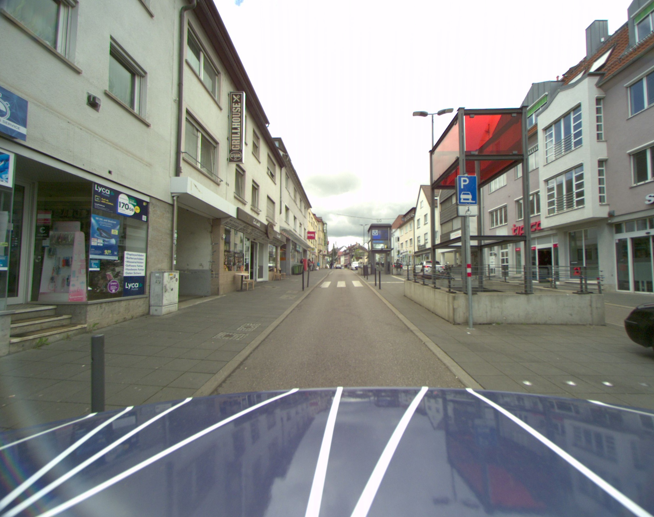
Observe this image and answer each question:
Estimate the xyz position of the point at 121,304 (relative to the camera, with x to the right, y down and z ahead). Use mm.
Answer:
(-4422, 989, 5681)

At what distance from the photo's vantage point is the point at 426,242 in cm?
3737

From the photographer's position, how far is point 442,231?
3168 cm

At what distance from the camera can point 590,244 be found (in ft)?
43.7

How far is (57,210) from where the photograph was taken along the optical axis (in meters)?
6.98

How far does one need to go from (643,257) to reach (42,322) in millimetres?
20896

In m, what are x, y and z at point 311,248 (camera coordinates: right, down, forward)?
(-2.13, -1.41, 35.23)

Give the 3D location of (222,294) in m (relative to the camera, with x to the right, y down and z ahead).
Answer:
(-4.08, 1.41, 10.14)

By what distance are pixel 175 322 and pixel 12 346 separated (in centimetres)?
263

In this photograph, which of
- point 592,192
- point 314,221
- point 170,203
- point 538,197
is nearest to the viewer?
point 170,203

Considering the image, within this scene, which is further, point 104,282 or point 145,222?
point 145,222

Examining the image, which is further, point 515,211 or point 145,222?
point 515,211

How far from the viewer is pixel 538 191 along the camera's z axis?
50.3 ft

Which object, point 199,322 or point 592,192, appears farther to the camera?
point 592,192

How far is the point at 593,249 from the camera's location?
1323 centimetres

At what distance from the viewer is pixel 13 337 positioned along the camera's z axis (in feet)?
13.4

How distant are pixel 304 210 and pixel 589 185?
25493 mm

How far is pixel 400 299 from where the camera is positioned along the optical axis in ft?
32.2

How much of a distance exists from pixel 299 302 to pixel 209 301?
3233 mm

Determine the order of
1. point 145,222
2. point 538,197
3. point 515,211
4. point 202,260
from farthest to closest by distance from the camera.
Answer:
point 515,211, point 538,197, point 202,260, point 145,222

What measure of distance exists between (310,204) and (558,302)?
99.4 feet

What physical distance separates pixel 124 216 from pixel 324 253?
188 feet

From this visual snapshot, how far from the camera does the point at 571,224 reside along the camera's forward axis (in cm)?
1223
